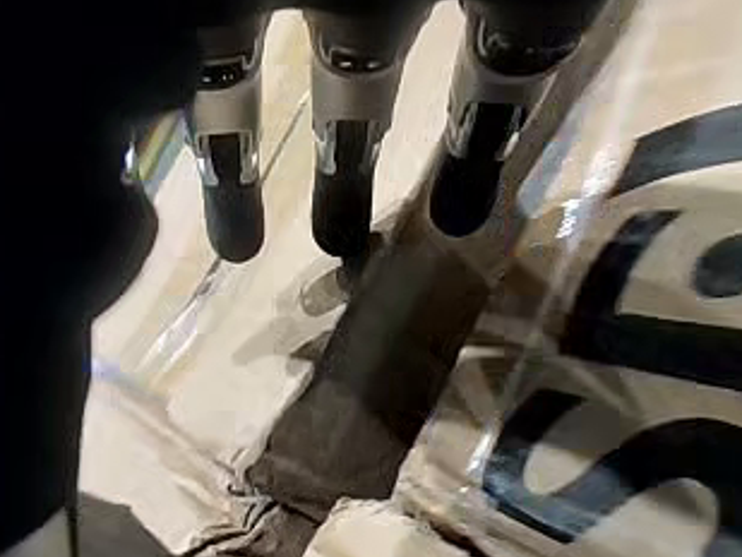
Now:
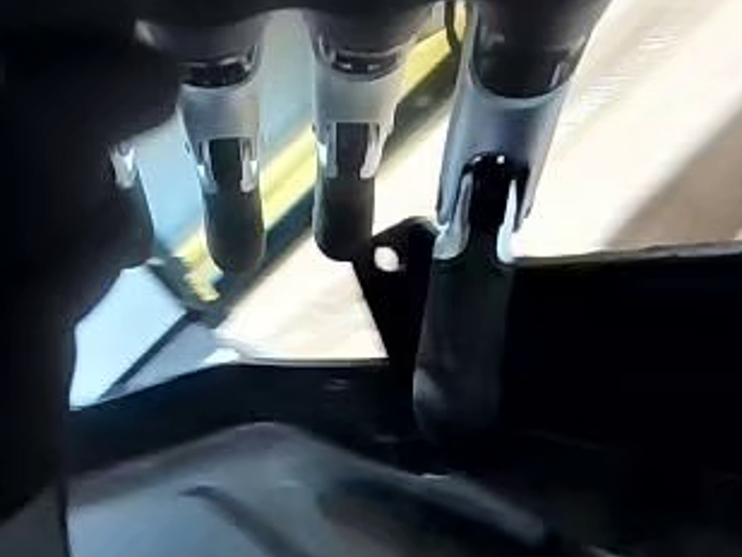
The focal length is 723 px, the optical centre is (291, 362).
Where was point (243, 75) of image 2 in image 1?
on the gripper
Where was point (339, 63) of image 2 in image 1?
on the gripper
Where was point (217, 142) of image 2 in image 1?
on the gripper
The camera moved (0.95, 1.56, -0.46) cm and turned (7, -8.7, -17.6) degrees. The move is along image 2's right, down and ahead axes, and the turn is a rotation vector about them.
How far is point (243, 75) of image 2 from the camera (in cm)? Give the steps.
In image 1: it moves with the camera, so can't triangulate
Depth ≈ 13.5 cm
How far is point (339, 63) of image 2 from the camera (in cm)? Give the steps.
In image 1: it moves with the camera, so can't triangulate
Depth ≈ 13.3 cm
